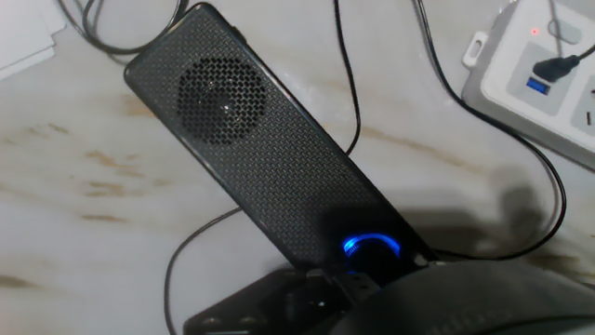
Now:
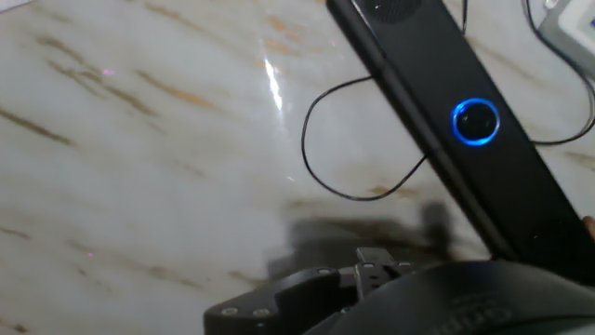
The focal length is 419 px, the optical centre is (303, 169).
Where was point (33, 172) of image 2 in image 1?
out of view
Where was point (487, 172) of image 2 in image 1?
out of view
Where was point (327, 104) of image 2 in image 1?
[190, 255]
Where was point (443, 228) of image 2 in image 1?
out of view
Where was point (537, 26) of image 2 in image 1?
[459, 94]
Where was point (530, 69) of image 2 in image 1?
[459, 155]
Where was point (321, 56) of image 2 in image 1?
[169, 192]
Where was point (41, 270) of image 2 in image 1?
out of view
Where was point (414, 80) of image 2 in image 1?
[280, 226]
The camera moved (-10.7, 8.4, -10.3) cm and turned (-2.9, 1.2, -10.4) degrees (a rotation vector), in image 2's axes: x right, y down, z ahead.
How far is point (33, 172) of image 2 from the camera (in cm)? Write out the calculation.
Match in image 1: out of view, so can't triangulate
Estimated depth ~ 36.4 cm
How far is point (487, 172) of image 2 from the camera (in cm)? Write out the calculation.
Match in image 1: out of view, so can't triangulate
Estimated depth ~ 32.5 cm
